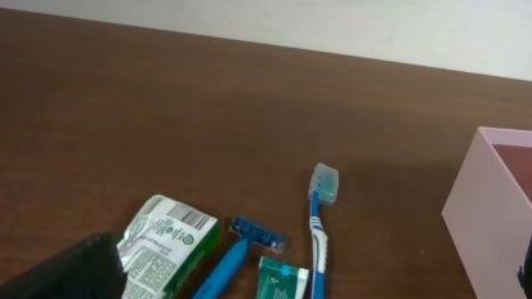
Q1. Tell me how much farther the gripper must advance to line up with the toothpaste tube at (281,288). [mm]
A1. 115 mm.

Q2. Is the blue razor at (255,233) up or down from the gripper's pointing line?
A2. Down.

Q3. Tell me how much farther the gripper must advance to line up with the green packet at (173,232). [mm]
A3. 129 mm.

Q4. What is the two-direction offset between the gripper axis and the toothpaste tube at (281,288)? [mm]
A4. 29 mm left, 149 mm down.

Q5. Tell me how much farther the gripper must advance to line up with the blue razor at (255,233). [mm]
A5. 157 mm.

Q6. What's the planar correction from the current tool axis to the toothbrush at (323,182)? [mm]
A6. 3 mm left, 144 mm down.

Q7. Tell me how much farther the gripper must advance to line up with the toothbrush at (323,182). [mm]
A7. 220 mm.

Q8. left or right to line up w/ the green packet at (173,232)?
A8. Left.

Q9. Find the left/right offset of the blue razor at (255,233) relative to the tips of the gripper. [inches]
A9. 2.0 in left.

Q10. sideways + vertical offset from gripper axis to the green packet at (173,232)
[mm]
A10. 96 mm left, 116 mm down.

